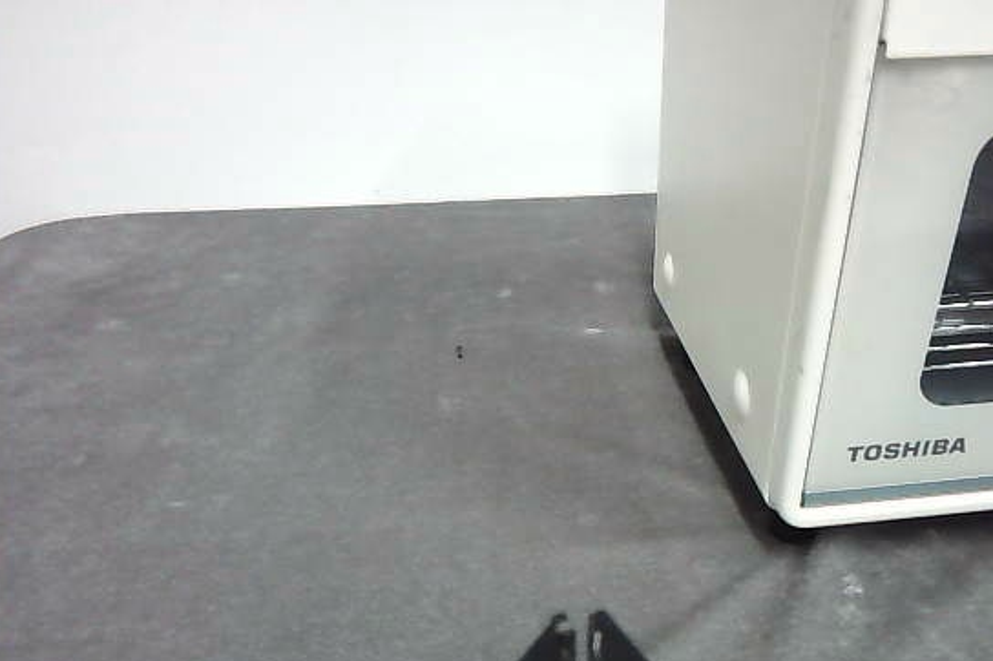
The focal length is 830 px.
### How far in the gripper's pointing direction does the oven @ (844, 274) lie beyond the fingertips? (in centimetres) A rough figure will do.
12 centimetres

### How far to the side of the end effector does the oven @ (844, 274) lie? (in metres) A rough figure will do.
0.07 metres right

